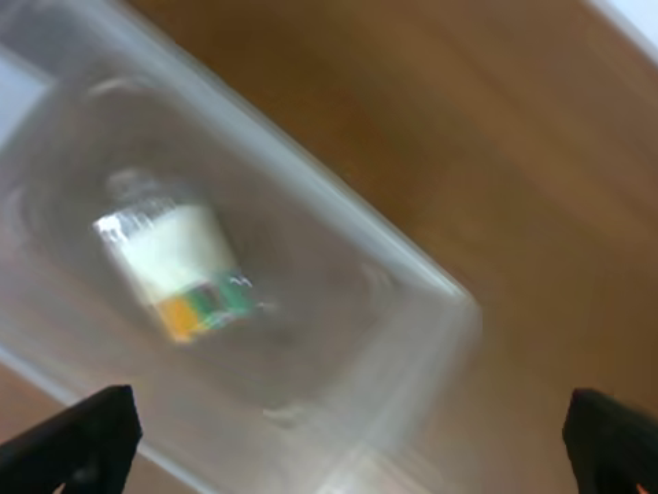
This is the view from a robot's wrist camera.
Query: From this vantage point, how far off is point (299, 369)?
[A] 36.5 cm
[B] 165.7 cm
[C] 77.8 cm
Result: A
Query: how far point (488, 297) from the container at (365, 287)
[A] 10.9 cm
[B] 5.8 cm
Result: A
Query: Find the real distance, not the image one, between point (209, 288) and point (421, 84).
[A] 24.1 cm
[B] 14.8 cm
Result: A
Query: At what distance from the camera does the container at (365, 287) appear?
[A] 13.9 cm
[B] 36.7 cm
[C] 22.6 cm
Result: B
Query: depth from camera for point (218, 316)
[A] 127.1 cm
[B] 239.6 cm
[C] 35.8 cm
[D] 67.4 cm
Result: C
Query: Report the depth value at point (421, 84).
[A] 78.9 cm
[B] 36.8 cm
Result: B
